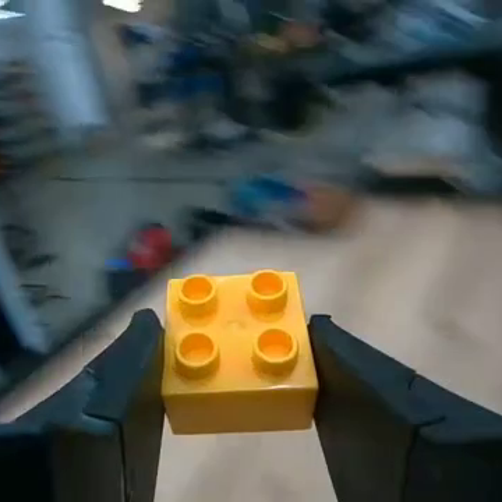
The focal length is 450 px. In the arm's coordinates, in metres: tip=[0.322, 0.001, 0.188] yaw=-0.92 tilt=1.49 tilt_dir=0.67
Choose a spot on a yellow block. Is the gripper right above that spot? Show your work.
Yellow block: pixel (239, 353)
Where the gripper would land: (239, 334)
Error right in the picture: about 0.000 m
Error up in the picture: about -0.014 m
Picture right, in the arm's axes = (cos(yaw), sin(yaw)) = (cos(-0.92), sin(-0.92)) = (0.606, -0.796)
Picture up, in the arm's axes = (-sin(yaw), cos(yaw)) = (0.796, 0.606)
Move = error right * picture right + error up * picture up = 0.000 * (0.606, -0.796) + (-0.014) * (0.796, 0.606) = (-0.011, -0.008) m
Target = tip + move = (0.322, 0.001) + (-0.011, -0.008) = (0.311, -0.007) m
Length of the move = sqrt((-0.011)^2 + (-0.008)^2) = 0.014 m
Lined up (within 0.02 m)? 0.014 < 0.02, so yes
